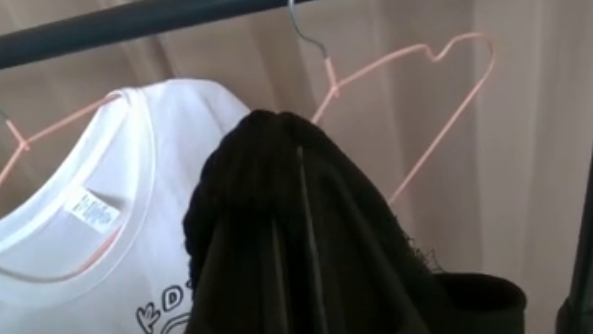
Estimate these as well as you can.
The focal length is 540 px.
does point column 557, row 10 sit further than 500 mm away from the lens yes
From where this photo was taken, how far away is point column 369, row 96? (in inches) 32.7 in
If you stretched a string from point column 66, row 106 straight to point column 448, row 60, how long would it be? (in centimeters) 59.2 cm
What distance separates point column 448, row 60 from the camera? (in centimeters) 79.4 cm
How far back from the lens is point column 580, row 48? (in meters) 0.772 m
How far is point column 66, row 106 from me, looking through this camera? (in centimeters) 85.1 cm
